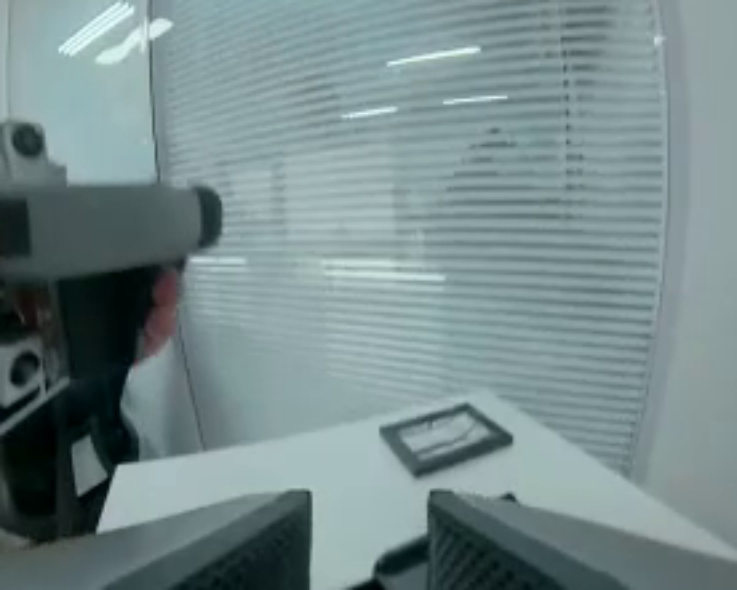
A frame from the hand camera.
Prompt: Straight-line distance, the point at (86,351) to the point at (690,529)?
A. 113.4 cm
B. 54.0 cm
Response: B

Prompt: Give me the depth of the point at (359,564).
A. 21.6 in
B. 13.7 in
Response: B

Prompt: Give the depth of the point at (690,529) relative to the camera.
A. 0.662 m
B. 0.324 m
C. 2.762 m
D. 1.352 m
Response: B

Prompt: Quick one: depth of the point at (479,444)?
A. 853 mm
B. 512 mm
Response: B

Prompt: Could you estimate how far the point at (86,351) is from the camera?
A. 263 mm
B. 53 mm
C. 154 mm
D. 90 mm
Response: C

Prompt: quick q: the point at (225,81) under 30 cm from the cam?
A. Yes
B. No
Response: B

